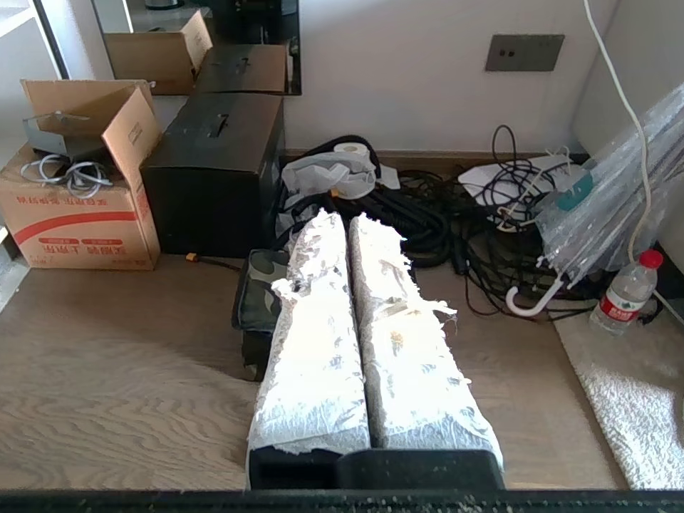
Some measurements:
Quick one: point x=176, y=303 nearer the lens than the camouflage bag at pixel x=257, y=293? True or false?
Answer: False.
